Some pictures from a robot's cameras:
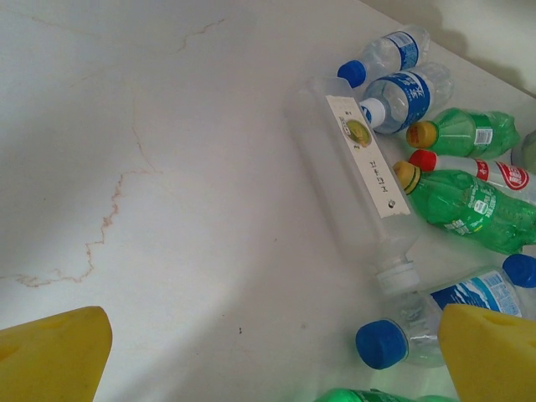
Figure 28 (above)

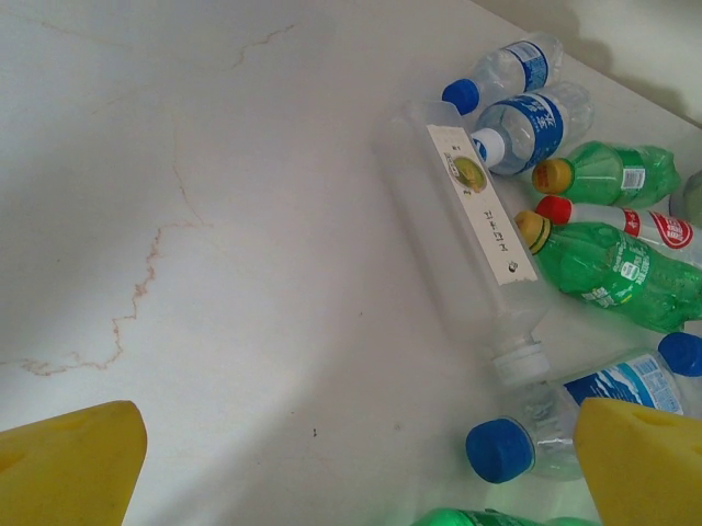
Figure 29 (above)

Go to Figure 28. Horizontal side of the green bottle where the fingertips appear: left
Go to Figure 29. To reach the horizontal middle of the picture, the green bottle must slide left.
